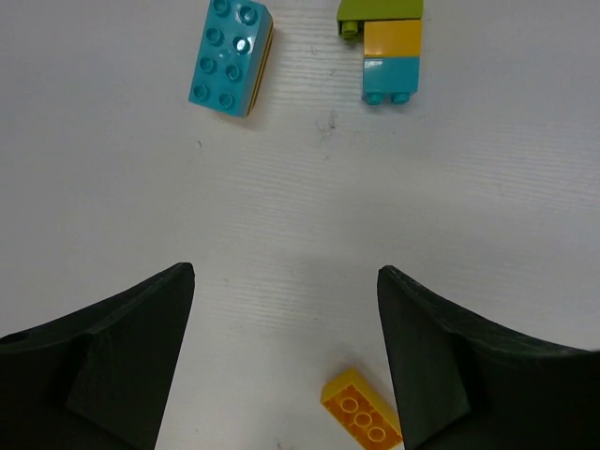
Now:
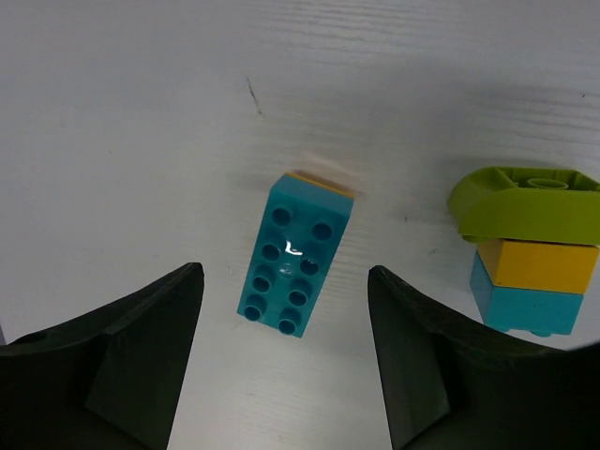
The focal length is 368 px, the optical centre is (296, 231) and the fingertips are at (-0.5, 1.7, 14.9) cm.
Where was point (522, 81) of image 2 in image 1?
out of view
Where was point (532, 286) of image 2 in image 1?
[387, 54]
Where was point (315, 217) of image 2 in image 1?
[241, 3]
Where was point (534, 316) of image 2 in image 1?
[393, 79]
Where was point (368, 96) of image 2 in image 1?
out of view
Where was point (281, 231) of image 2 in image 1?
[220, 19]
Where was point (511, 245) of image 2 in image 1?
[369, 24]
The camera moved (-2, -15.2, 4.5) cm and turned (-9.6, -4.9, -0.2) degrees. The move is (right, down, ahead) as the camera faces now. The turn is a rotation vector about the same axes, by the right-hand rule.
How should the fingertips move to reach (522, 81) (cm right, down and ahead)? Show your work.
In image 1: out of view, so can't triangulate
Depth: about 13.7 cm
Right of the camera: about 8.6 cm
Down from the camera: about -5.7 cm
From the fingertips = (right, down, depth) - fingertips = (8.6, -5.7, 13.7) - (-0.5, 1.7, 14.9) = (9.1, -7.4, -1.2) cm
Between the fingers? no
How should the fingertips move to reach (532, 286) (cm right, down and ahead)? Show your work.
In image 1: (387, 54)
Lens distortion: small
With the camera's turn undone = (387, 54) rotated by (9.6, 4.9, 0.2) degrees = (434, -35)
Parallax in y = -35 - 286 = -321 px
Pixels from centre = -35 - 231 = -266 px
Depth = (focal length * move down - pixels from centre * move ahead) / parallax = (368 * (-15.2) - (-266) * 4.5) / (-321) = (-5593.6 - (-1197)) / (-321) = -4396.6 / (-321) = 13.7 cm
Right of the camera = (x - centre x) * depth / focal length = (532 - 296) * 13.7 / 368 = 8.8 cm
Down from the camera = (y - centre y) * depth / focal length = (286 - 231) * 13.7 / 368 = 2.0 cm
From the fingertips = (right, down, depth) - fingertips = (8.8, 2.0, 13.7) - (-0.5, 1.7, 14.9) = (9.3, 0.3, -1.2) cm
Between the fingers? no
